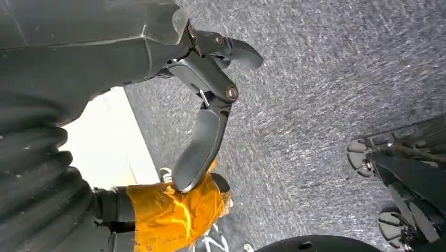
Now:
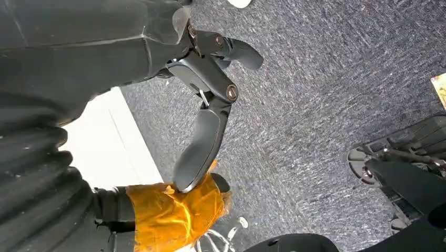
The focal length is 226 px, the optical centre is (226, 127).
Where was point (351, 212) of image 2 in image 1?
[339, 202]
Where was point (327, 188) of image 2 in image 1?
[320, 176]
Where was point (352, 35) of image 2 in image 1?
[374, 19]
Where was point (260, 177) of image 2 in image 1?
[251, 159]
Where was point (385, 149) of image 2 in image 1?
[389, 144]
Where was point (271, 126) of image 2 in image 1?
[270, 108]
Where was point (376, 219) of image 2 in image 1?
[364, 210]
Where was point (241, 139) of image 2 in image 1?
[237, 118]
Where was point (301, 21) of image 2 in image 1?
out of view
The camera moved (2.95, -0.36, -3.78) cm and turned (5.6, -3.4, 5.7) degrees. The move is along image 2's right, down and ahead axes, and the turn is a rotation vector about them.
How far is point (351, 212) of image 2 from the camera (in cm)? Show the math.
Same point in image 1: (339, 202)
Lens distortion: small
Corrected for the turn = (339, 202) rotated by (-5.6, 3.4, -5.7) degrees = (370, 217)
Disparity in x = 370 - 351 = 19 px
Pixels from centre = 370 - 226 = 144 px
Depth = (focal length · move right - pixels from centre · move ahead) / disparity = (226 · 2.95 - 144 · (-3.78)) / 19 = (666.7 - (-544.32)) / 19 = 1211.02 / 19 = 63.7 cm
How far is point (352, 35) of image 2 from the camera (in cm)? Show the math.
Same point in image 1: (374, 19)
Lens distortion: small
Corrected for the turn = (374, 19) rotated by (-5.6, 3.4, -5.7) degrees = (376, 27)
Disparity in x = 376 - 352 = 24 px
Pixels from centre = 376 - 226 = 150 px
Depth = (focal length · move right - pixels from centre · move ahead) / disparity = (226 · 2.95 - 150 · (-3.78)) / 24 = (666.7 - (-567)) / 24 = 1233.7 / 24 = 51.4 cm
